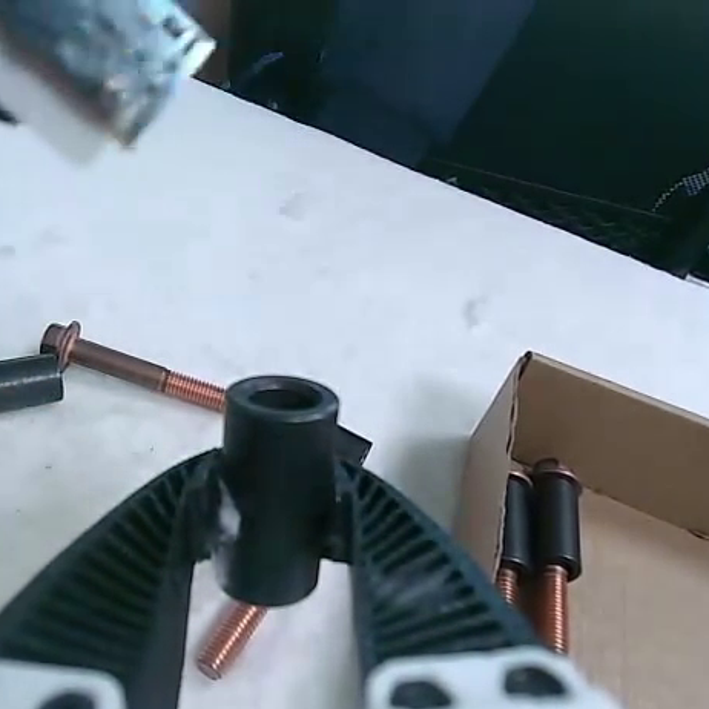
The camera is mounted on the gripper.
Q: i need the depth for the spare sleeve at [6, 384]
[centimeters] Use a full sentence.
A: The camera is separated from the spare sleeve at [6, 384] by 23.6 cm.
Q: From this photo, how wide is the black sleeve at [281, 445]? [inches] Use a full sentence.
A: The real-world width of the black sleeve at [281, 445] is close to 0.8 in.
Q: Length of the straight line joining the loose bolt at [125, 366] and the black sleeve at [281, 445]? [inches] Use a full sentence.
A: The loose bolt at [125, 366] and the black sleeve at [281, 445] are 6.2 in apart.
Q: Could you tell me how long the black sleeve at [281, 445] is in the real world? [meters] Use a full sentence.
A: Judging from the image, the black sleeve at [281, 445] is about 0.043 m long.
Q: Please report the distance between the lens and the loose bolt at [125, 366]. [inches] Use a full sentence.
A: Measured from the camera, the loose bolt at [125, 366] is 10.3 in away.
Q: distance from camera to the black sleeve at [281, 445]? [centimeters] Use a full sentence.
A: The distance from the camera to the black sleeve at [281, 445] is 11.6 cm.
